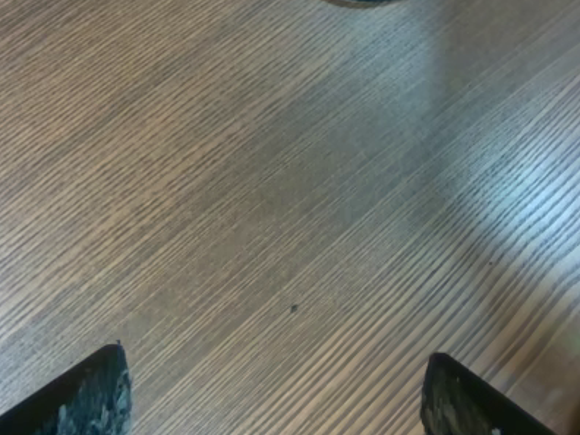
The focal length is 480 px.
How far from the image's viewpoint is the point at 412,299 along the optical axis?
0.317 m

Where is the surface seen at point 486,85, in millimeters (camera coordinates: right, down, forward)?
(135, -91, 325)

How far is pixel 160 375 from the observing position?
26.3cm

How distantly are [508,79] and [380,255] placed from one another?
157 millimetres

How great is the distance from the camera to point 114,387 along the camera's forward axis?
0.090m

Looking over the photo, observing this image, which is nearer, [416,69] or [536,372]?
[416,69]

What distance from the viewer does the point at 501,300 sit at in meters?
0.346

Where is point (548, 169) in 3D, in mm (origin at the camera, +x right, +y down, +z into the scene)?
(191, -36, 352)

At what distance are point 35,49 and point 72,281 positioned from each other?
117 mm

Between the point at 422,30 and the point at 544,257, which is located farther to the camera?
the point at 544,257

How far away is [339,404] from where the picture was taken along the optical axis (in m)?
0.304

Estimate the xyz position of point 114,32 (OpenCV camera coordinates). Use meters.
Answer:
(-0.090, -0.095, 0.240)

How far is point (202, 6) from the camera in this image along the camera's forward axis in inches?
9.99

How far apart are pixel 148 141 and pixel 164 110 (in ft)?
0.061

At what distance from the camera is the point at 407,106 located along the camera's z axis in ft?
0.999

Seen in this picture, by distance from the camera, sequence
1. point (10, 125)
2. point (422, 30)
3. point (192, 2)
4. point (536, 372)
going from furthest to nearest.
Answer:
1. point (536, 372)
2. point (422, 30)
3. point (192, 2)
4. point (10, 125)

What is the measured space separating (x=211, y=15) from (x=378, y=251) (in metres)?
0.172

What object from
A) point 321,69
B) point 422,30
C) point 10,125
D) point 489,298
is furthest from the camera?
point 489,298

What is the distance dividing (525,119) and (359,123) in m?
0.135

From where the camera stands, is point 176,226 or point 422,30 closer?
point 176,226

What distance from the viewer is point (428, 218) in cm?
31.7

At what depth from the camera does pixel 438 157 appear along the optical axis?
31.6 cm

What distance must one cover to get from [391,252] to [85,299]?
184mm
